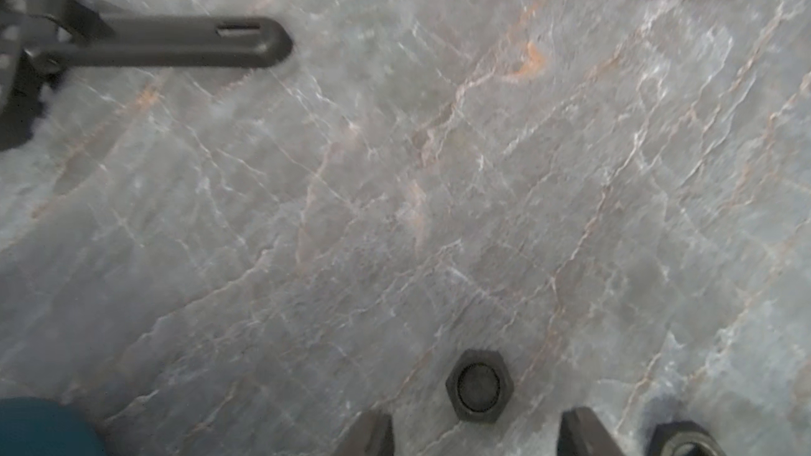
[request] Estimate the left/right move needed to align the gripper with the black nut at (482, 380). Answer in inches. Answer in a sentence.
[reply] Lining my fingers up with the black nut at (482, 380) takes a sideways move of 0.2 in right.
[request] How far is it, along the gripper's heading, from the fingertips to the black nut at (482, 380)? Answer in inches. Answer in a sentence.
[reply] Along the tool axis, the black nut at (482, 380) sits beyond the tool tip by 1.7 in.
